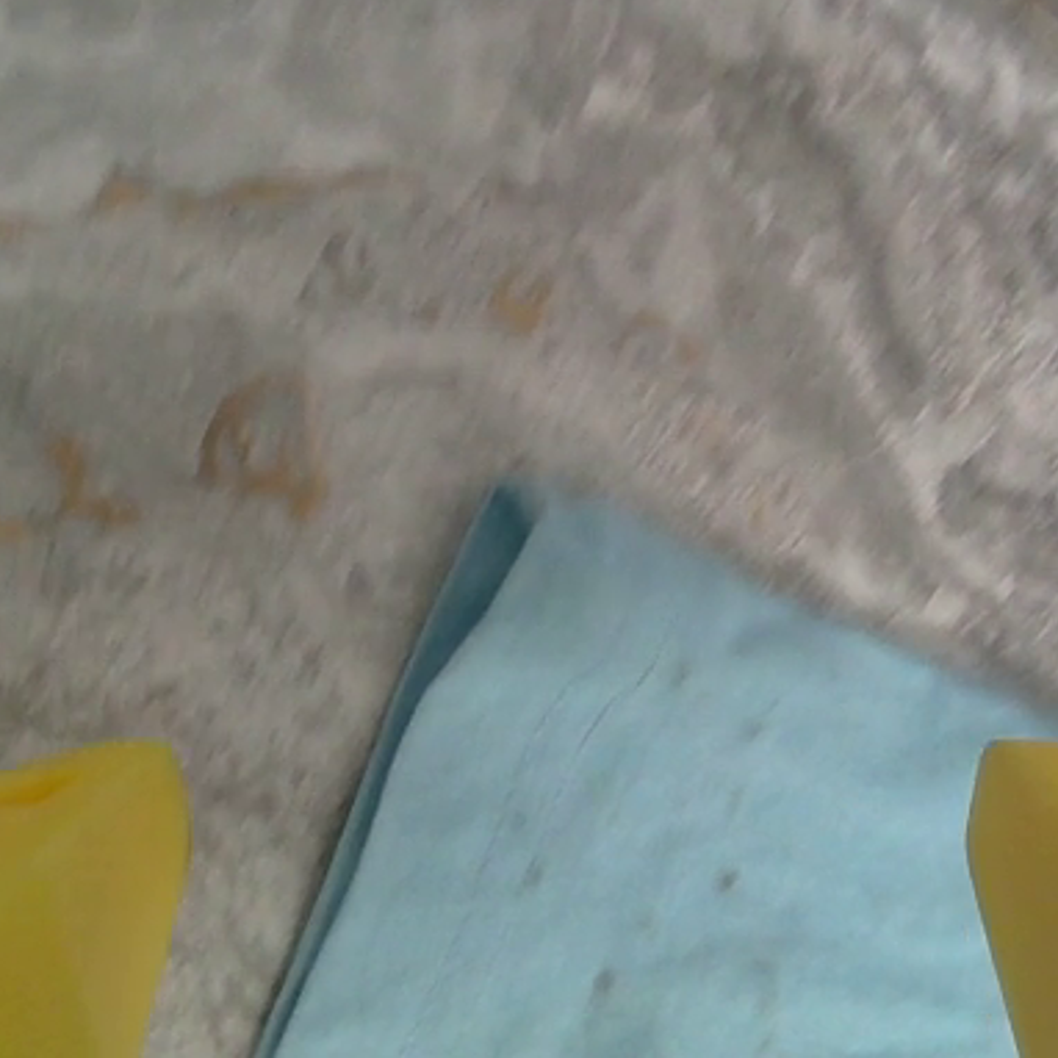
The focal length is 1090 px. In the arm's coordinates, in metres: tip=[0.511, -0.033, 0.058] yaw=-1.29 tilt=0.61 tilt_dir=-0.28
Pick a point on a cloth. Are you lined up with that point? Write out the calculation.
Cloth: pixel (663, 807)
Going straight down, the gripper lands at: (468, 711)
Error right in the picture ≈ 0.025 m
Error up in the picture ≈ -0.014 m
Picture right, in the arm's axes = (cos(yaw), sin(yaw)) = (cos(-1.29), sin(-1.29)) = (0.277, -0.961)
Picture up, in the arm's axes = (-sin(yaw), cos(yaw)) = (0.961, 0.277)
Move = error right × picture right + error up × picture up = 0.025 × (0.277, -0.961) + (-0.014) × (0.961, 0.277) = (-0.007, -0.028) m
Target = tip + move = (0.511, -0.033) + (-0.007, -0.028) = (0.504, -0.061) m
Length of the move = √((-0.007)² + (-0.028)²) = 0.029 m
Lined up (within 0.02 m)? 0.029 ≥ 0.02, so no
